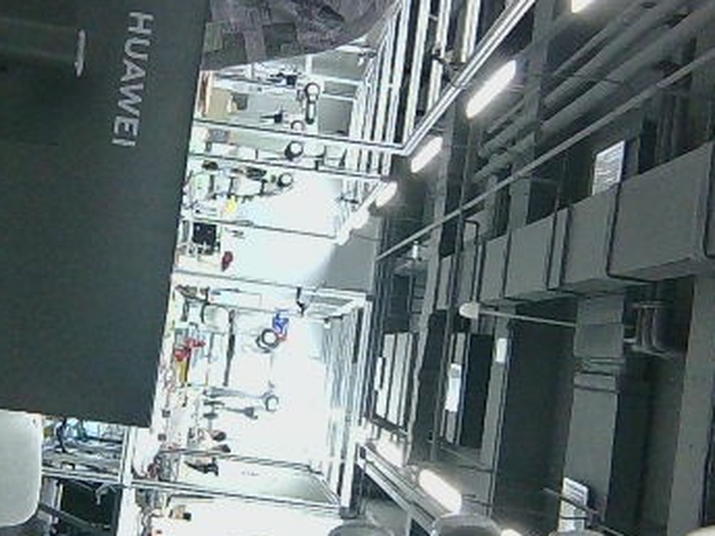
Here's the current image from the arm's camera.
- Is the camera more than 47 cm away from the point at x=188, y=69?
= Yep
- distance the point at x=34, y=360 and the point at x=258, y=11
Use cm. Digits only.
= 72.9
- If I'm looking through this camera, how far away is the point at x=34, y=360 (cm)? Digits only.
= 71.9
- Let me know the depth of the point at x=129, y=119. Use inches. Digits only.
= 28.7
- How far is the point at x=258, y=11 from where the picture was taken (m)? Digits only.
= 1.307
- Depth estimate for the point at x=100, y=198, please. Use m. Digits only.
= 0.725
